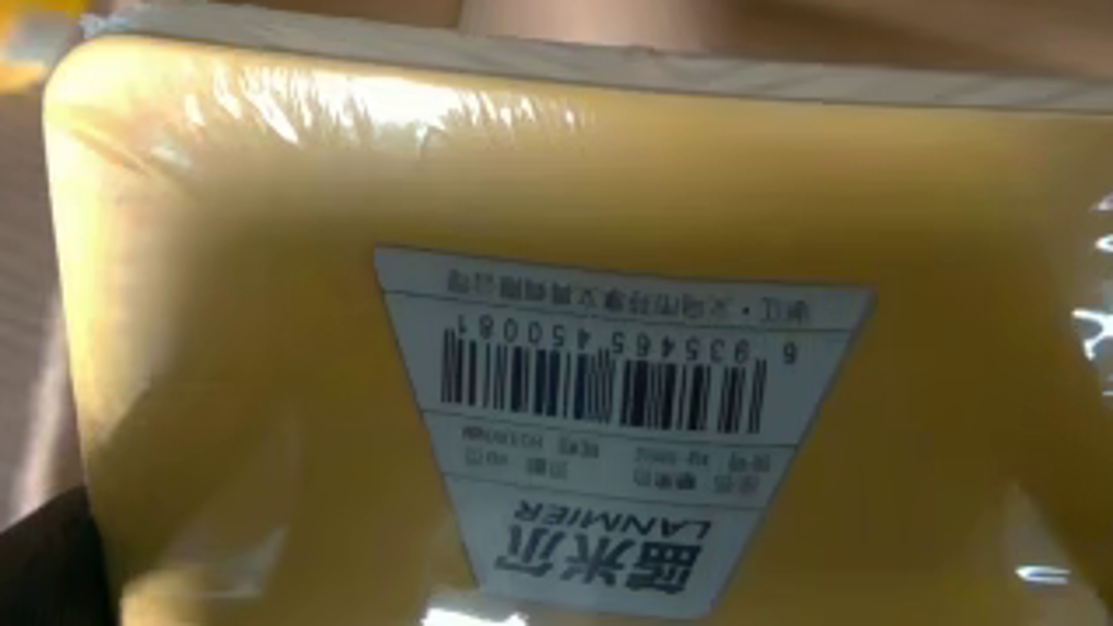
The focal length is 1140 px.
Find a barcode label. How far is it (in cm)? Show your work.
Location: (593, 389)
Opposite edges: (441, 372), (762, 398)
Size in the image = √((762 − 441)² + (398 − 372)²) = 322 px
True size ≈ 2.1 cm
Depth = focal length × true size / size in the image = 1140 × 2.1 / 322 = 7.4 cm
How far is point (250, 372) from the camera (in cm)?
7.5
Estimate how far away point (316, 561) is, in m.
0.080
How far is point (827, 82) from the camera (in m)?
0.069
